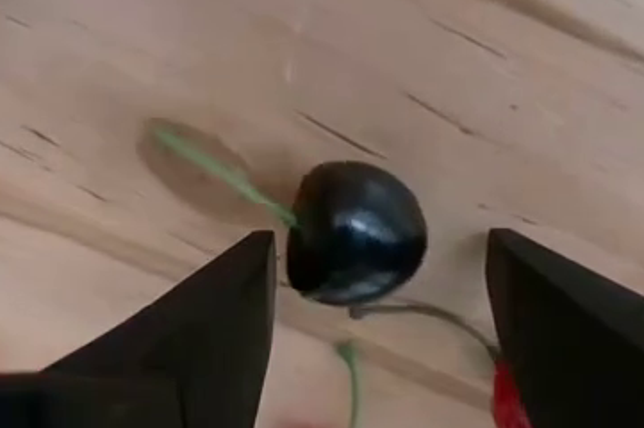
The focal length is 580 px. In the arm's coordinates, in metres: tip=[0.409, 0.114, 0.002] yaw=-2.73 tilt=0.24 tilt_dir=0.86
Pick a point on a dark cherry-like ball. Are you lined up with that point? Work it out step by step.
Dark cherry-like ball: pixel (355, 232)
Where the gripper would land: (390, 252)
Gap right in the image: about -0.005 m
Gap up in the image: about 0.009 m
Image right, in the arm's axes = (cos(yaw), sin(yaw)) = (cos(-2.73), sin(-2.73)) = (-0.916, -0.400)
Image up, in the arm's axes = (-sin(yaw), cos(yaw)) = (0.400, -0.916)
Move = gap right * image right + gap up * image up = -0.005 * (-0.916, -0.400) + 0.009 * (0.400, -0.916) = (0.008, -0.006) m
Target = tip + move = (0.409, 0.114) + (0.008, -0.006) = (0.417, 0.108) m
Length of the move = sqrt(0.008^2 + (-0.006)^2) = 0.010 m
Lined up (within 0.02 m)? 0.010 < 0.02, so yes
